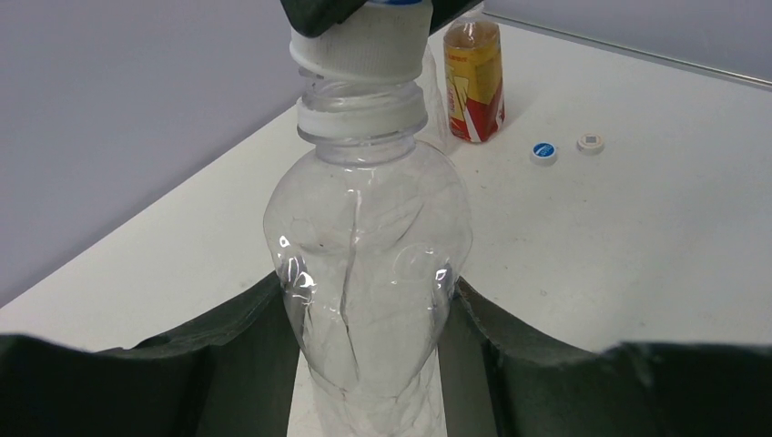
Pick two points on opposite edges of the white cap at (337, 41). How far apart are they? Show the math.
Physical size ≈ 2.8 cm
Edge pixels: (290, 41), (426, 41)
Size in pixels = 426 - 290 = 136 px
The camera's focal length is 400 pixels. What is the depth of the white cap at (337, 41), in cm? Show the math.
Depth = focal length × physical size / size in pixels = 400 × 2.8 / 136 = 8.2 cm
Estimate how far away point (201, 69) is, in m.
0.579
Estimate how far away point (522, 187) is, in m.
0.479
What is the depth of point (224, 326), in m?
0.084
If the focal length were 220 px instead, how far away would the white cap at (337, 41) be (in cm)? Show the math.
Depth = focal length × physical size / size in pixels = 220 × 2.8 / 136 = 4.5 cm
